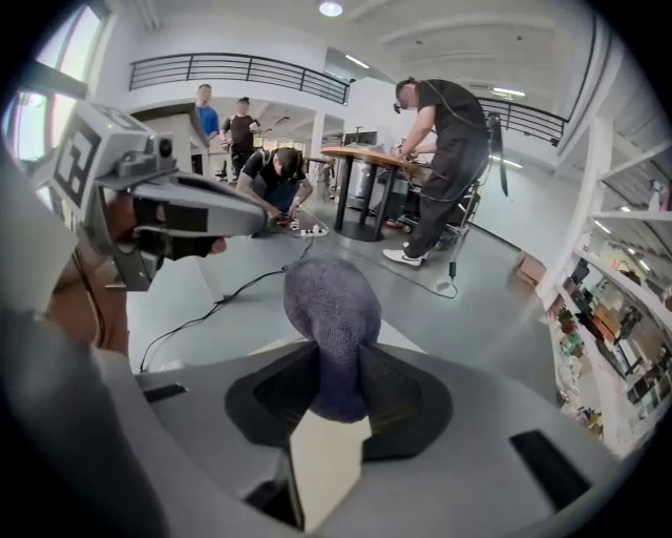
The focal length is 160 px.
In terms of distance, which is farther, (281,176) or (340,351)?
(281,176)

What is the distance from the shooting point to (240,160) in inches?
76.45

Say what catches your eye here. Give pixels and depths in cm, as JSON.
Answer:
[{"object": "purple cloth", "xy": [334, 309], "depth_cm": 10.5}]

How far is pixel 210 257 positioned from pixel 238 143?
2.040 m

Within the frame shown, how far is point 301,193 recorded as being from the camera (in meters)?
1.418

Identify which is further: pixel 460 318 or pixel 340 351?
pixel 460 318

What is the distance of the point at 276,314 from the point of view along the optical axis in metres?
0.640

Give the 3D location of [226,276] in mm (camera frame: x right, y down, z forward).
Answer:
(-615, 79, 773)

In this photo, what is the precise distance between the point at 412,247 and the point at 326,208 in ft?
5.175

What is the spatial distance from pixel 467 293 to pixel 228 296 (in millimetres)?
1528

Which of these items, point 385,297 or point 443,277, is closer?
point 385,297

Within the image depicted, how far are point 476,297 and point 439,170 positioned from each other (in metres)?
0.929

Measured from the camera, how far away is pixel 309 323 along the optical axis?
0.110 m

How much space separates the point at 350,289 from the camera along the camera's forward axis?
114mm

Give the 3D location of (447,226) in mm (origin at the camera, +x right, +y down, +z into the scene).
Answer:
(1631, -535, 2029)

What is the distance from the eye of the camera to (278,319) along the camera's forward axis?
24.48 inches

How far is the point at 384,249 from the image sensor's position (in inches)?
54.26

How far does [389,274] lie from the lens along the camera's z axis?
1.040 meters
